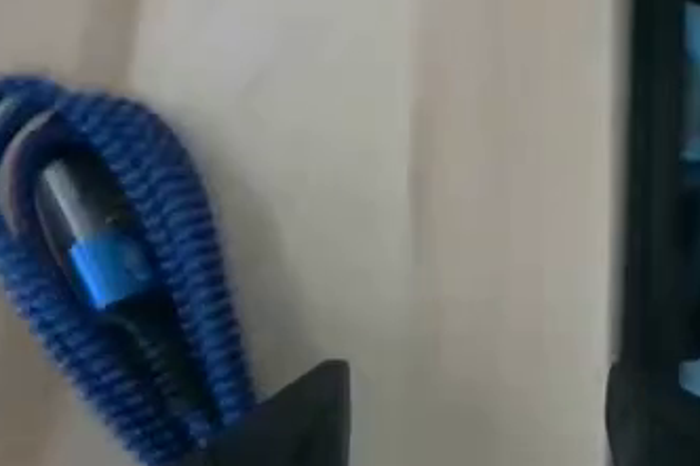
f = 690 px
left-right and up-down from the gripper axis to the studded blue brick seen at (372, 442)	no studded blue brick visible
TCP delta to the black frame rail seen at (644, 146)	right: 4.3 cm; up: 3.0 cm; forward: 6.3 cm
